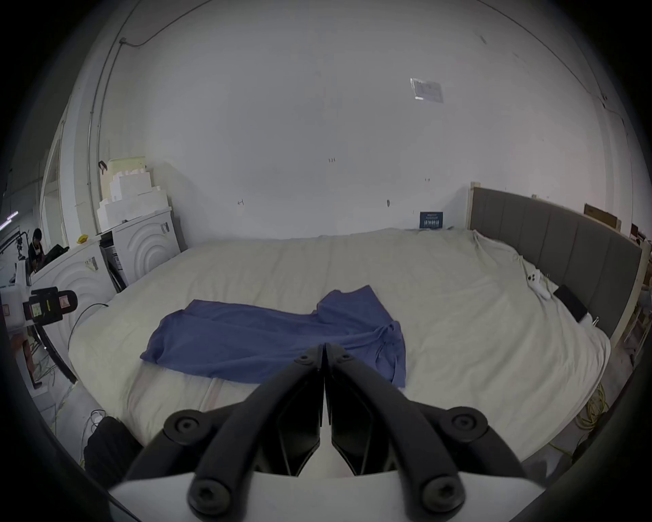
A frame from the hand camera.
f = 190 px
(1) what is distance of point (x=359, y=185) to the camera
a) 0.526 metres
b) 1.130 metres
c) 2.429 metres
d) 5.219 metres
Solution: b) 1.130 metres
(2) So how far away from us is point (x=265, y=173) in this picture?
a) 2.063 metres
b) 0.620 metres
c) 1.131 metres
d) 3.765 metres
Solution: c) 1.131 metres
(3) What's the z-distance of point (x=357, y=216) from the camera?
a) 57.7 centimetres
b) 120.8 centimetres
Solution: b) 120.8 centimetres
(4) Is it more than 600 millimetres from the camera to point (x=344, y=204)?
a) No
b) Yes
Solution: b) Yes
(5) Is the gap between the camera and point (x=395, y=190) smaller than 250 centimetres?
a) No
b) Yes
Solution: b) Yes
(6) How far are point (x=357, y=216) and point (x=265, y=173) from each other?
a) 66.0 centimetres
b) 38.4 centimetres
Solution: a) 66.0 centimetres
